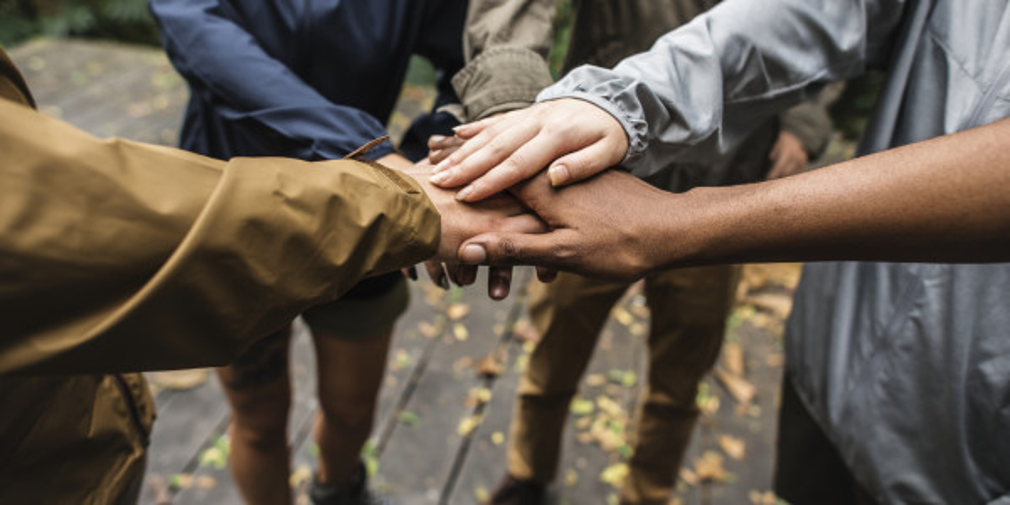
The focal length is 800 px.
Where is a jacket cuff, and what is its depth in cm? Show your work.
Position in the image: (500, 81)
Opposite edges: (460, 96), (546, 64)
Size in the image = sqrt((546 - 460)**2 + (96 - 64)**2) = 92 px
Physical size ~ 11.0 cm
Depth = focal length * physical size / size in the image = 800 * 11.0 / 92 = 95.7 cm
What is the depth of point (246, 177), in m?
0.65
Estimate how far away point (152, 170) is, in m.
0.62
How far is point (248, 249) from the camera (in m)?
0.64
